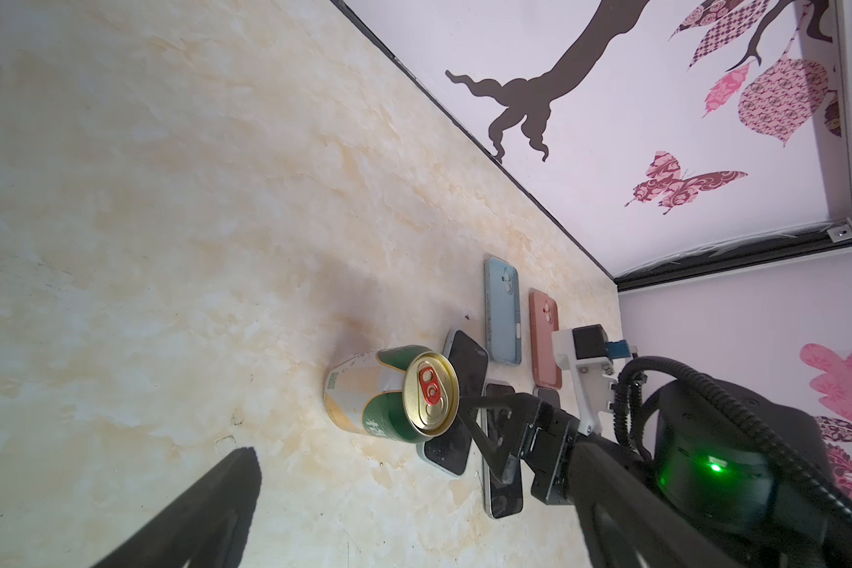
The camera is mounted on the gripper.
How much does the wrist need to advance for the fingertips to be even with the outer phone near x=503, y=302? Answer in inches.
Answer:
Roughly 15.0 in
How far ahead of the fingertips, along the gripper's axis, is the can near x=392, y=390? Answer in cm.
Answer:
Roughly 10.6 cm
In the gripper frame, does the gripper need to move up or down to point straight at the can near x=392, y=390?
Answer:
Down
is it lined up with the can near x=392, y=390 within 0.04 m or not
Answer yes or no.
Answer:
No
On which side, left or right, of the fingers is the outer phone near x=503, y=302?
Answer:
Right
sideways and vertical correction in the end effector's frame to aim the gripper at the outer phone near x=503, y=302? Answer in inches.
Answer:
Right by 5.8 in, then down by 6.8 in
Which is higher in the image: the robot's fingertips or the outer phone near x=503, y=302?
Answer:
The outer phone near x=503, y=302
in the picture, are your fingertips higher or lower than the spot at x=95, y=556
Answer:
Higher
